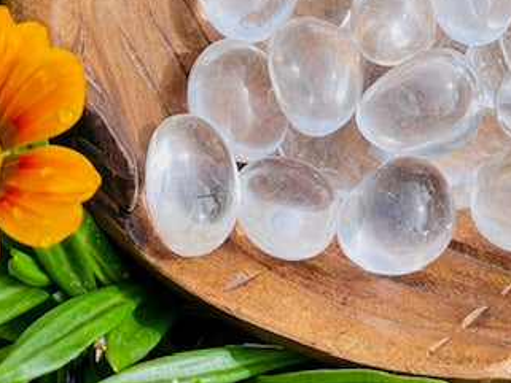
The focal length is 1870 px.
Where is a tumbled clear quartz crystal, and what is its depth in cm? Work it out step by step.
Location: (191, 185)
Edges: (182, 113), (199, 253)
Span in pixels = sqrt((199 - 182)**2 + (253 - 113)**2) = 141 px
Real span ~ 3.1 cm
Depth = focal length * real span / span in pixels = 1870 * 3.1 / 141 = 41.1 cm
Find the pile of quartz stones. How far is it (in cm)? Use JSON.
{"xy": [384, 91], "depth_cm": 42.6}
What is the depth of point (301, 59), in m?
0.43
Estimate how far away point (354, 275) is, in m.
0.42
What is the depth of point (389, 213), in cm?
41.0
